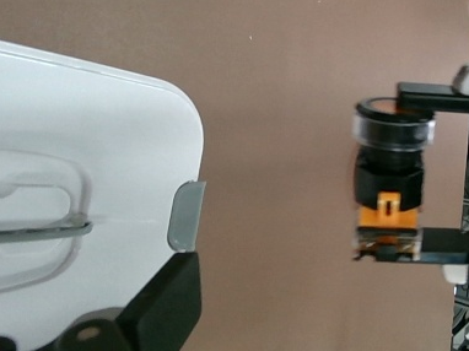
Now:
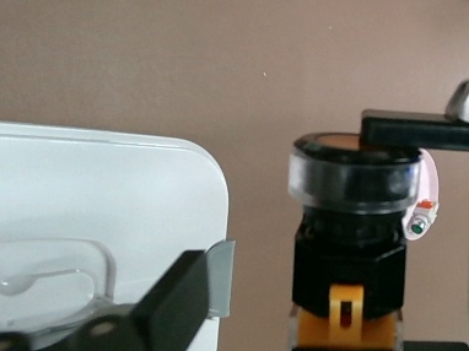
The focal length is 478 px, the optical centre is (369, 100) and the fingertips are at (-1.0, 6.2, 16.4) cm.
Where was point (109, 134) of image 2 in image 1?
[98, 66]
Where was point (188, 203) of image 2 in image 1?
[165, 139]
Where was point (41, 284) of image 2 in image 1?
[21, 193]
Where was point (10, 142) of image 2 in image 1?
[4, 59]
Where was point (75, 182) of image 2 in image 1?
[61, 104]
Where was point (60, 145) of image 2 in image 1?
[51, 68]
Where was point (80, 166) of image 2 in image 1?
[67, 90]
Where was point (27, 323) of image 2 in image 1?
[6, 226]
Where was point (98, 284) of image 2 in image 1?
[74, 201]
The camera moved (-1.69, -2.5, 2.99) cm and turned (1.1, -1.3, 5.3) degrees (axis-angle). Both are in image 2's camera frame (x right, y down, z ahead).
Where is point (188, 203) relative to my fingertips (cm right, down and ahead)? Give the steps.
In image 1: (165, 139)
Lens distortion: small
Without the rotation = (165, 139) rotated by (-1.1, 1.3, -5.3) degrees = (182, 166)
Shift in y = 166 − 203 = -37 px
Pixels from centre = 166 − 100 = 66 px
Depth = (focal length × move down − pixels from centre × move ahead) ÷ shift = (478 × (-2.5) − 66 × 2.99) ÷ (-37) = (-1195 − 197.34) ÷ (-37) = -1392.34 ÷ (-37) = 37.6 cm
Right of the camera ≈ -14.4 cm
Down from the camera ≈ 8.1 cm
Offset = (right, down, depth) − fingertips = (-14.4, 8.1, 37.6) − (-1.0, 6.2, 16.4) = (-13.4, 1.9, 21.2) cm
Between the fingers? no
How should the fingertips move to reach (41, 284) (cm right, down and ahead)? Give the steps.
In image 1: (21, 193)
Lens distortion: small
Without the rotation = (21, 193) rotated by (-1.1, 1.3, -5.3) degrees = (46, 232)
Shift in y = 232 − 284 = -52 px
Pixels from centre = 232 − 100 = 132 px
Depth = (focal length × move down − pixels from centre × move ahead) ÷ shift = (478 × (-2.5) − 132 × 2.99) ÷ (-52) = (-1195 − 394.68) ÷ (-52) = -1589.68 ÷ (-52) = 30.6 cm
Right of the camera ≈ -21.4 cm
Down from the camera ≈ 11.9 cm
Offset = (right, down, depth) − fingertips = (-21.4, 11.9, 30.6) − (-1.0, 6.2, 16.4) = (-20.4, 5.7, 14.2) cm
Between the fingers? no
